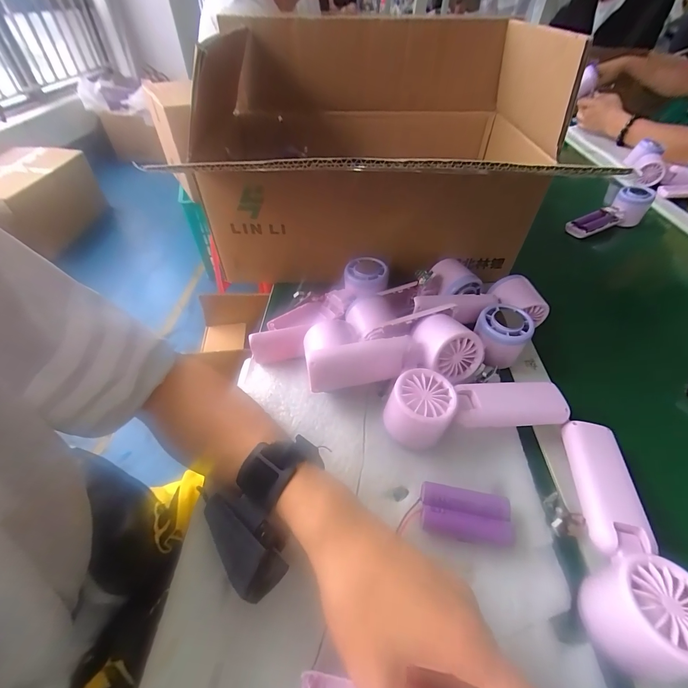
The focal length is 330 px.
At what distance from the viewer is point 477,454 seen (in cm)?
29.2

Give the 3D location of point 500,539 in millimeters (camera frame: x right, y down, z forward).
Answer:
(116, 145, 241)

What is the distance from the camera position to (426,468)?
0.286 meters

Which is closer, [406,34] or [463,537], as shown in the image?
[463,537]

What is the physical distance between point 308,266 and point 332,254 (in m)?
0.038

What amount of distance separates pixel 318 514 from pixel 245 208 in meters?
0.341

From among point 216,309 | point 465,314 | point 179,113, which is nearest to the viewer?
point 465,314

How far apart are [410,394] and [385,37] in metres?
0.544

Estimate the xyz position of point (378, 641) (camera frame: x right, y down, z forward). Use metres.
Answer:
(0.017, 0.143, 0.157)

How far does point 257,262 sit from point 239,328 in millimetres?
432

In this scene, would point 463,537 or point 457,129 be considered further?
point 457,129

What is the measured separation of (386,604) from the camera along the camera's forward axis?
0.163 m

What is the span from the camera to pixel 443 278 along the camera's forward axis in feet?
1.364

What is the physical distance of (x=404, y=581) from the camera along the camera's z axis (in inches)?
6.68

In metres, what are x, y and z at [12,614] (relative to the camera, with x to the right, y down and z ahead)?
(-0.205, 0.167, 0.202)

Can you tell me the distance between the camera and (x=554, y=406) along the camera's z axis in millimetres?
298

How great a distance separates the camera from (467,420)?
0.942ft

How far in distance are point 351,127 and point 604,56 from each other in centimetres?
122.2

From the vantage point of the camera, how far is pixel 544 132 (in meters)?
0.530

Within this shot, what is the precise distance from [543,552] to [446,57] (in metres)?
0.655

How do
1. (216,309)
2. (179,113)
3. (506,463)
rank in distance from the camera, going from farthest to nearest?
(179,113)
(216,309)
(506,463)

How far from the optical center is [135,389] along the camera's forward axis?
0.891 feet

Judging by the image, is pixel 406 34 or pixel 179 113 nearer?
pixel 406 34
